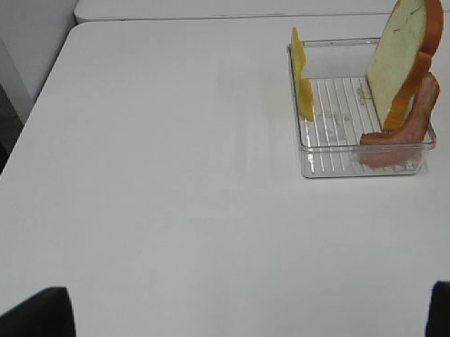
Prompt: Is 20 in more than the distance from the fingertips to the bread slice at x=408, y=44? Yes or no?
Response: yes

